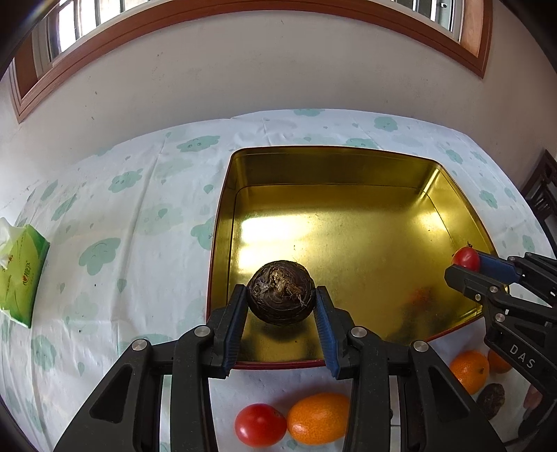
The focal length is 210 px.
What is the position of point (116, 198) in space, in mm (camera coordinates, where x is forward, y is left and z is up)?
(222, 220, 50)

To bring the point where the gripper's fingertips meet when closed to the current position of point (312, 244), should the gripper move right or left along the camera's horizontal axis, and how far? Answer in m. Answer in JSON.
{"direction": "right", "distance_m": 0.027}

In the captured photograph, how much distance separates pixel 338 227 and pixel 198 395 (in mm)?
176

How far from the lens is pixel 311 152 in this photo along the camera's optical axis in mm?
194

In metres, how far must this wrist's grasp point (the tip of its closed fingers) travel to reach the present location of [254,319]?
0.035

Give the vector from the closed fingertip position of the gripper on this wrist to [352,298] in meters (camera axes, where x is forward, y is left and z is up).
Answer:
(0.024, -0.056, -0.014)

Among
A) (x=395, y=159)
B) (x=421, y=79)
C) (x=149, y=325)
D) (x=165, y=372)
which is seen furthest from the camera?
(x=421, y=79)

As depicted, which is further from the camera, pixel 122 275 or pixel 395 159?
pixel 395 159

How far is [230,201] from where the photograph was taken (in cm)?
18.3

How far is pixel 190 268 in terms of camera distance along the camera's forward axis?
0.169 meters

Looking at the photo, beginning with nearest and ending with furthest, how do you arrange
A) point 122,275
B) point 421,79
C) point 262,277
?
point 262,277 → point 122,275 → point 421,79

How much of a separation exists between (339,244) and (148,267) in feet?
0.574

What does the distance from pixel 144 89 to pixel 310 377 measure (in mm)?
587

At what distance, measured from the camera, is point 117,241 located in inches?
7.16

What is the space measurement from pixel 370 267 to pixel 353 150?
0.114m

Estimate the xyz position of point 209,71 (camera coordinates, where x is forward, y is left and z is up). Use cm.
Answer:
(34.7, 15.5, 35.9)

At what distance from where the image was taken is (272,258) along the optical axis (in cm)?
17.5

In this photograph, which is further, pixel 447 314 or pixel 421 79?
pixel 421 79

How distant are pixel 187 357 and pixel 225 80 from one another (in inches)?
19.89

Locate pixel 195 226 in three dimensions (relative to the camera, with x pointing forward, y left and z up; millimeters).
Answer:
(195, 82, 8)

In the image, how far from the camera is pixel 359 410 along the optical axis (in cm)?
4.1

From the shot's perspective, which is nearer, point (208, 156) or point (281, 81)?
point (208, 156)

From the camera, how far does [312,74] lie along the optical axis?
0.390 metres

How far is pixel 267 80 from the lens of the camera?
39.0 cm

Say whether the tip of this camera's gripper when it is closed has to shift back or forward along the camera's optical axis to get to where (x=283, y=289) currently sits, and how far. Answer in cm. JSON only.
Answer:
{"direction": "back", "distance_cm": 2.4}

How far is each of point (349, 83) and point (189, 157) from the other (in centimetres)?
42.9

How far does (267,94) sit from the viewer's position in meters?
0.418
